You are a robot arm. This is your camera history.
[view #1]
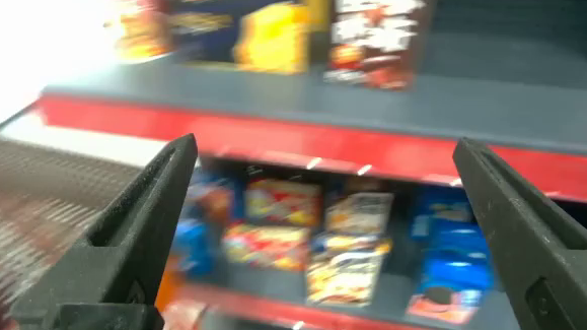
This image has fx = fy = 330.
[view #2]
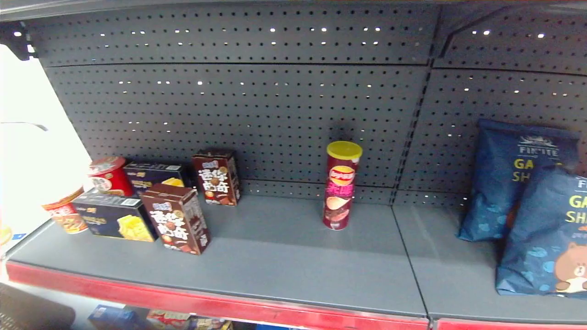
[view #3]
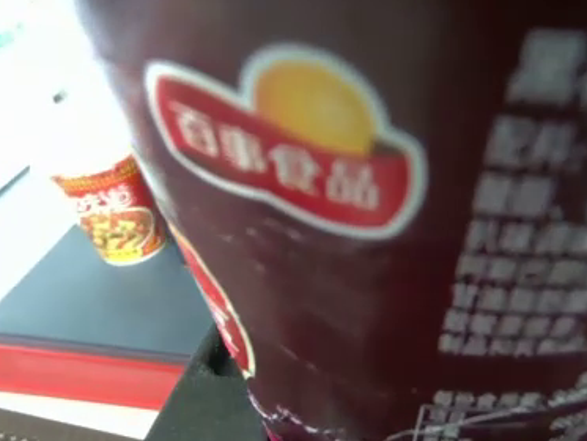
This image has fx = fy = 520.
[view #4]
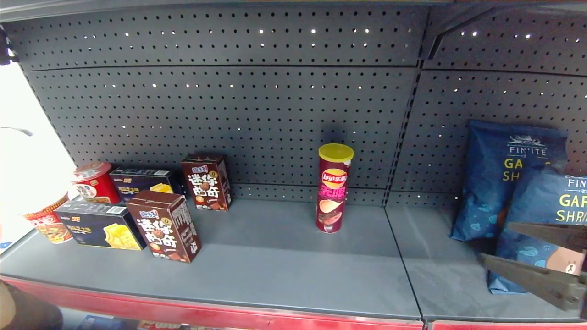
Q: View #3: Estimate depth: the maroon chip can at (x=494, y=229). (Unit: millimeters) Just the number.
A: 37
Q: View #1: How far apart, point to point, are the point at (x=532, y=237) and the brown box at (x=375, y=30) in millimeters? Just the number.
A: 294
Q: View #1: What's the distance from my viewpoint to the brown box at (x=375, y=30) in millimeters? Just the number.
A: 334
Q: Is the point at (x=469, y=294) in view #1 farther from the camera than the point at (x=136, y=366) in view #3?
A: Yep.
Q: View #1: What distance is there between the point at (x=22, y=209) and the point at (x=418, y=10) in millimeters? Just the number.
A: 482
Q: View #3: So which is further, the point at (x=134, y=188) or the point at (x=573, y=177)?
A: point at (x=134, y=188)
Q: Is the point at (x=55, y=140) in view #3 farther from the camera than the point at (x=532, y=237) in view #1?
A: Yep.
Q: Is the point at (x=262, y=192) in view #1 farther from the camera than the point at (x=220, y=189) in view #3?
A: Yep.
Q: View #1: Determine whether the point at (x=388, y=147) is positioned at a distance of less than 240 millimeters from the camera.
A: Nope.
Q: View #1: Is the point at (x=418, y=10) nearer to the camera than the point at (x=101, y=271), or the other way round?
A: point at (x=101, y=271)
